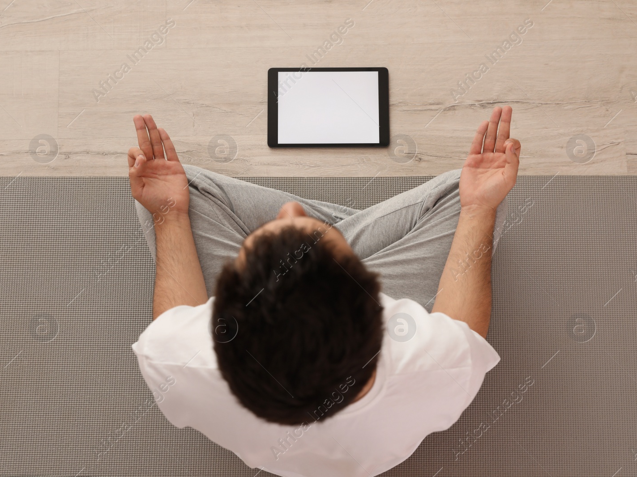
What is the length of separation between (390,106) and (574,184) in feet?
1.50

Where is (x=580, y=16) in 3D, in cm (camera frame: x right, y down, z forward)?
(65, -55, 113)

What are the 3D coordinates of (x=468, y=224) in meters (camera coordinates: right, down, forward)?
(0.26, -0.02, 0.79)

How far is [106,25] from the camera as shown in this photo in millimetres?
1106

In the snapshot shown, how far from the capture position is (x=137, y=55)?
1.09 m

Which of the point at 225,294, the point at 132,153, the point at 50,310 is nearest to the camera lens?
the point at 225,294

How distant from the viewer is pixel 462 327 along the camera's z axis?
0.63m

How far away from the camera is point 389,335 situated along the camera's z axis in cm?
60

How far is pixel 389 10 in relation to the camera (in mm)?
1117

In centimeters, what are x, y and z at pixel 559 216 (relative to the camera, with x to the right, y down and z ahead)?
(54, -5, 101)

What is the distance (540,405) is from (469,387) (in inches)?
18.1

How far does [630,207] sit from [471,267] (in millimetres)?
529

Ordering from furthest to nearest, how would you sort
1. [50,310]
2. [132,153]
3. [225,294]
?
[50,310], [132,153], [225,294]

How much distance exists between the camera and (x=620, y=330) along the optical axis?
3.18ft

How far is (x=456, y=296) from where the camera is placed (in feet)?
2.43

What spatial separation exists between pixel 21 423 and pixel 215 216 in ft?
2.03

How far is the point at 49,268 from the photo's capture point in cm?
98

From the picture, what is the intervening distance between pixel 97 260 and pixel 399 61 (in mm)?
849

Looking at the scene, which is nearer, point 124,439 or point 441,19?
point 124,439

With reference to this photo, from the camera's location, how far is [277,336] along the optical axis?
0.47 metres

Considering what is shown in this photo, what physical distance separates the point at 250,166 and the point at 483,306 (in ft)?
1.97

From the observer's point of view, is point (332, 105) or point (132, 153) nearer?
point (132, 153)

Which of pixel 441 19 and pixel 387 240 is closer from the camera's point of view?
pixel 387 240
